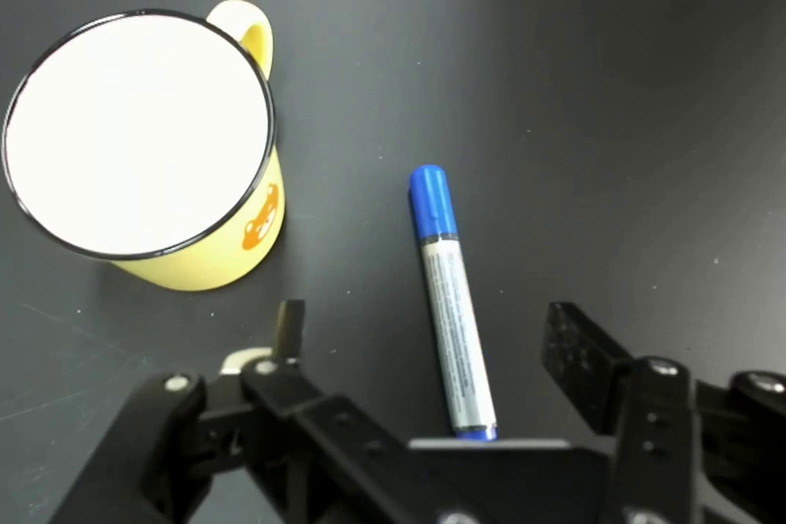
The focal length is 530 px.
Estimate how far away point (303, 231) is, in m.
0.265
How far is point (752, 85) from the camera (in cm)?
27.8
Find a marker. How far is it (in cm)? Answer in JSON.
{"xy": [433, 213], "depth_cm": 25.3}
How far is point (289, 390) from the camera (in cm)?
10.9
